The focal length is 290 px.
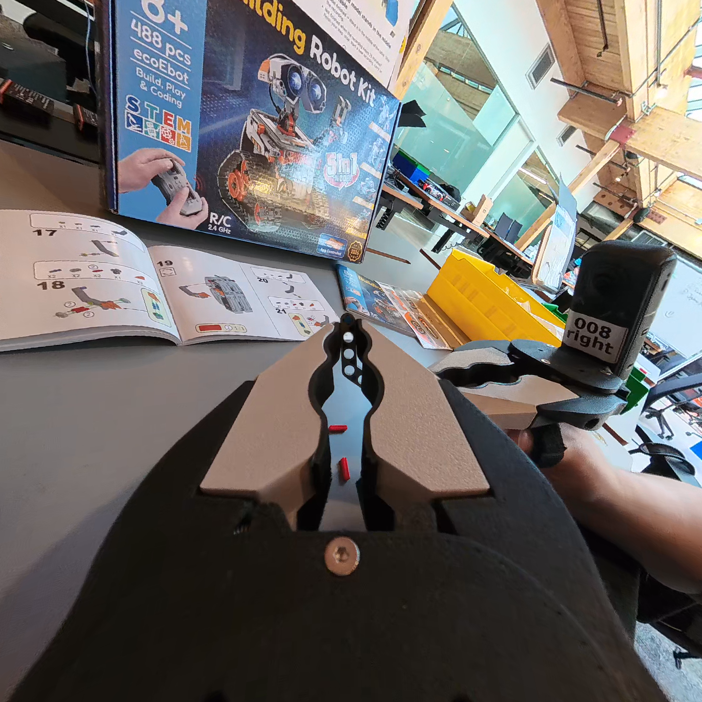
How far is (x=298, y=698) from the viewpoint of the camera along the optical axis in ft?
0.12

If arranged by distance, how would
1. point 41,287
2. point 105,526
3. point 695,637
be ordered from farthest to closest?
point 695,637 → point 41,287 → point 105,526

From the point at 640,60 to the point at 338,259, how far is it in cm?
640.6

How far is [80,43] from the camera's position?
1396mm

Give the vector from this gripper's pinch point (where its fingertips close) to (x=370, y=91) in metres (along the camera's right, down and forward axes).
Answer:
(0.024, -0.307, 0.212)

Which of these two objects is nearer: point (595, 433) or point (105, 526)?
point (105, 526)

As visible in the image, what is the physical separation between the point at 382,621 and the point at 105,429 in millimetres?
177

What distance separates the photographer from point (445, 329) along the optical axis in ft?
1.73

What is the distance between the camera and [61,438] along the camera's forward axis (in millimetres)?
145

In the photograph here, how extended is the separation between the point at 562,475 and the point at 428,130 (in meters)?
5.78

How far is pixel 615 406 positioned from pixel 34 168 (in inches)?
19.71

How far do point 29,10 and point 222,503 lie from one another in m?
4.66

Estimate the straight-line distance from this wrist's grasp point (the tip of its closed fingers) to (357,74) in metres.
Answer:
0.36

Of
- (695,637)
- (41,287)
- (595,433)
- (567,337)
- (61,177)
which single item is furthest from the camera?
(695,637)

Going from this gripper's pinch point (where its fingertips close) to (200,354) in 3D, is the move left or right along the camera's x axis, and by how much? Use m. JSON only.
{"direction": "left", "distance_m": 0.113}

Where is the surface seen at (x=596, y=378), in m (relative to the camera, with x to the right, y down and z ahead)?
(0.162, 0.018, 0.194)

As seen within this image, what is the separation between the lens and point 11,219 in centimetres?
20.1

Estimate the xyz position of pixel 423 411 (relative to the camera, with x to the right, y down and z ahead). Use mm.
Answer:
(21, 17, 84)

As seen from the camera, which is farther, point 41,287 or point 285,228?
point 285,228

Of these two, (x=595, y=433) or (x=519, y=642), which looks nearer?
(x=519, y=642)

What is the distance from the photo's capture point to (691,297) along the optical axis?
272.7 centimetres

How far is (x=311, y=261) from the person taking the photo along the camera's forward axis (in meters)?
0.44

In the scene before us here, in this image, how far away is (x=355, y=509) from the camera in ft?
0.65

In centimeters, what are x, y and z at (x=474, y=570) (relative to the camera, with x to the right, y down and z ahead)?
(2.0, 3.6, 4.8)

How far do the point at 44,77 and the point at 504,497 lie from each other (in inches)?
73.96

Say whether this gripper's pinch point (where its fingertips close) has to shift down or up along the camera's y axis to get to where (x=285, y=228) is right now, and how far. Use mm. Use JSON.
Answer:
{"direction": "up", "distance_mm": 135}

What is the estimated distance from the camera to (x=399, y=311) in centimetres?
47.5
